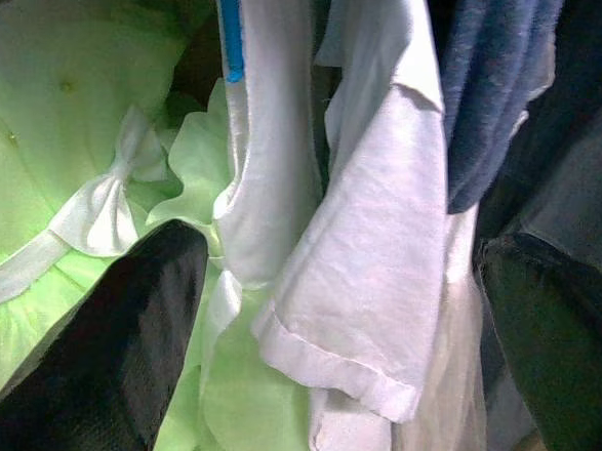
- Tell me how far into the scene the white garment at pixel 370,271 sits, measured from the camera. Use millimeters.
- 177 millimeters
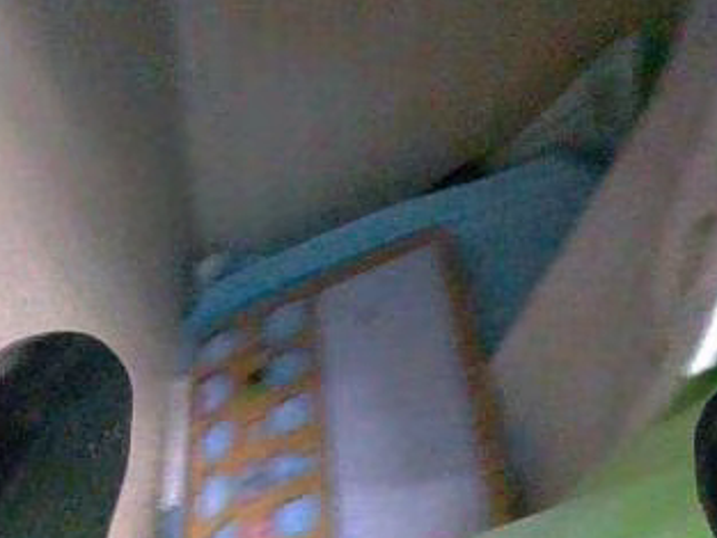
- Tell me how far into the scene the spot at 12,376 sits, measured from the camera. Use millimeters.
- 85 millimeters
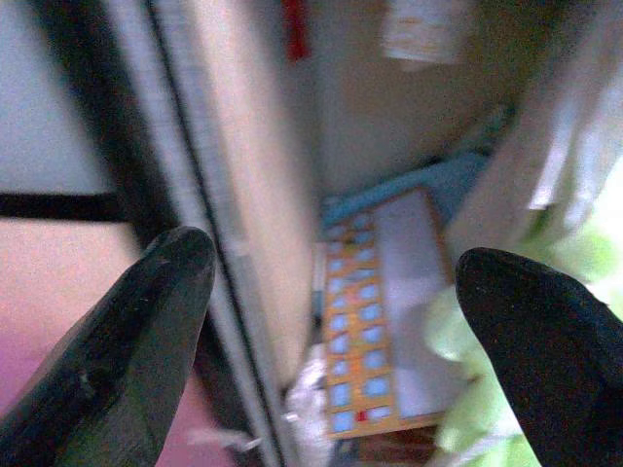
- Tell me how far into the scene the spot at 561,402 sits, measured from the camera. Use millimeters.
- 66 millimeters
